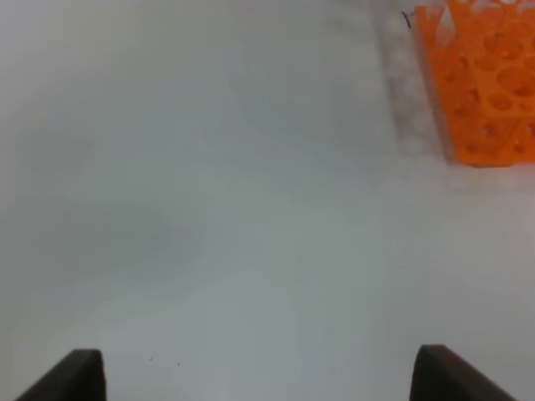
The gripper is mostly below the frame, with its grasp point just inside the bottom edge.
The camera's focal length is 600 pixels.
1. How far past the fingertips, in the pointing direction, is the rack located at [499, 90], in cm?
30.8 cm or so.
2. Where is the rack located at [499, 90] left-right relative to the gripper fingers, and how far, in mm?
Maybe 167 mm right.
